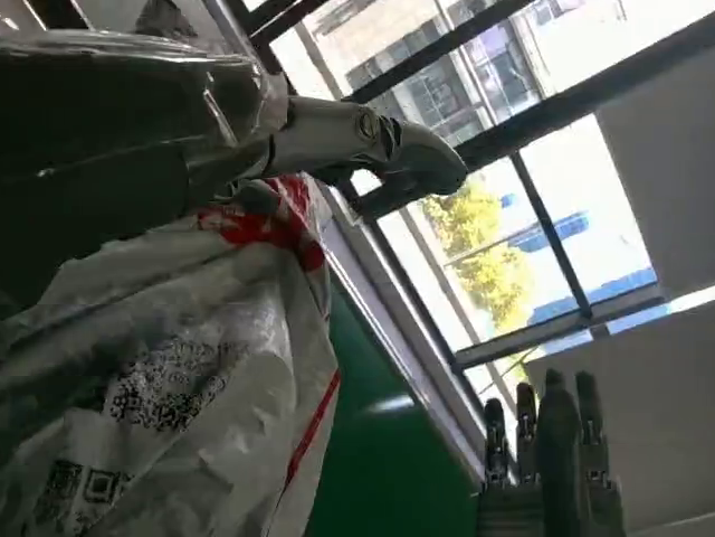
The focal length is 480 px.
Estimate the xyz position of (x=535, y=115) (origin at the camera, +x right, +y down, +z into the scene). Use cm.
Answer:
(72.3, -62.2, 199.1)

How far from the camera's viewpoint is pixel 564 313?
94.43 inches

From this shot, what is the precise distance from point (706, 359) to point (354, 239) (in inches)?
67.33

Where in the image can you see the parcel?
(186, 370)

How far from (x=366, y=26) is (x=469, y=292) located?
1.342m

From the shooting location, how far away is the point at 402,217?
238.8 centimetres

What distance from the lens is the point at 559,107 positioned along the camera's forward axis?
1.947 metres

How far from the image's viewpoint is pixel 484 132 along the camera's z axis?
207.0 centimetres

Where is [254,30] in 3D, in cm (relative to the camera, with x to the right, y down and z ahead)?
(-45.3, -103.6, 206.1)

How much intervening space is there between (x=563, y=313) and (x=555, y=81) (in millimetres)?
1094

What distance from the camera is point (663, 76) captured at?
5.811ft

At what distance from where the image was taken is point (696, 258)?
198.4cm

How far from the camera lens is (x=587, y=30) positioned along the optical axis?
6.053ft

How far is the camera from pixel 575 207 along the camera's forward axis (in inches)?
86.37

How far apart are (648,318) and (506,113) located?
116.0cm
